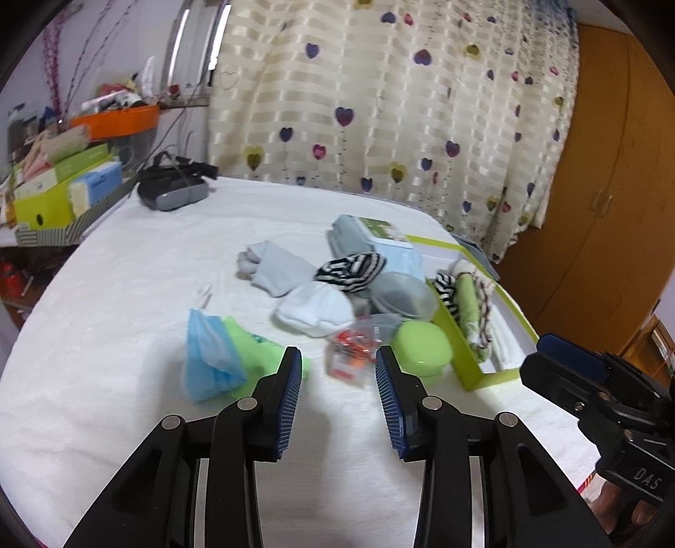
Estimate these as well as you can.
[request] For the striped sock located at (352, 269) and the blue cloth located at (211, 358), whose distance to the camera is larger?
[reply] Farther: the striped sock
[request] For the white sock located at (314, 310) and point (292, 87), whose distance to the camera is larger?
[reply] Farther: point (292, 87)
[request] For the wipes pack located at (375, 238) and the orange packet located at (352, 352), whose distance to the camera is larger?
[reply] Farther: the wipes pack
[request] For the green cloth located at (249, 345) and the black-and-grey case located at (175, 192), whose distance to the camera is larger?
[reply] Farther: the black-and-grey case
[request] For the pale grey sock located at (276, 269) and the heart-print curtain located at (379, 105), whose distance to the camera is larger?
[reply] Farther: the heart-print curtain
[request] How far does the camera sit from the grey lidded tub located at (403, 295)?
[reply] Close to 9.8 inches.
